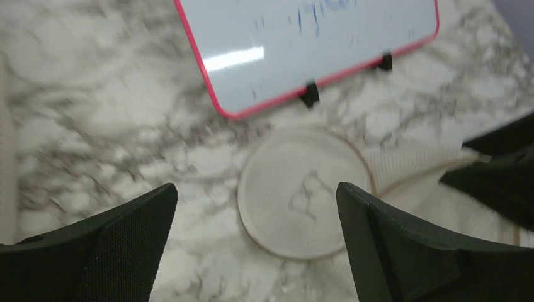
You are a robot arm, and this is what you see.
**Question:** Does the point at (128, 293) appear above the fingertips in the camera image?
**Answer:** No.

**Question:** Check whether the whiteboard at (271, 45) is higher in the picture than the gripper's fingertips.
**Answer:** Yes.

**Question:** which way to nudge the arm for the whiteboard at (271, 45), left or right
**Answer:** Right.

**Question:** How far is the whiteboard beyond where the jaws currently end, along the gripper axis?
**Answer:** 24.0 cm.

